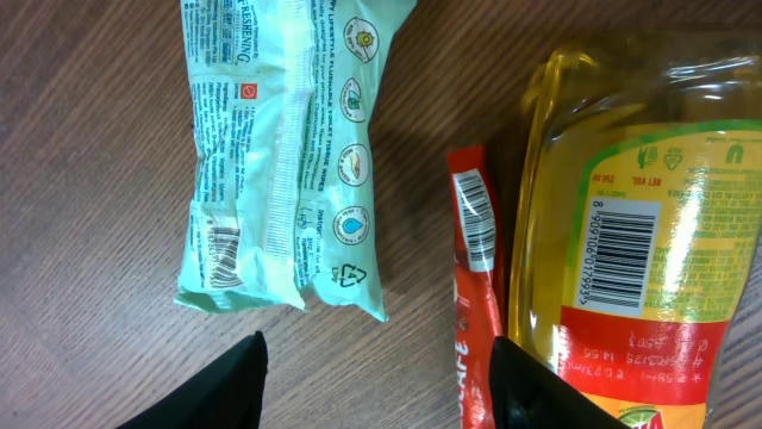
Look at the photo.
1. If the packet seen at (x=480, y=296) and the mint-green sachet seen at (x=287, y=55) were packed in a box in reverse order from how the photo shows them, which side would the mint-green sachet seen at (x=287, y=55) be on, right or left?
right
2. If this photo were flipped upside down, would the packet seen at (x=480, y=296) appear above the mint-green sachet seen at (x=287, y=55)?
yes
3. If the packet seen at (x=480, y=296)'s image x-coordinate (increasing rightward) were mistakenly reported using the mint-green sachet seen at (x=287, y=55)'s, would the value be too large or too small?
too small
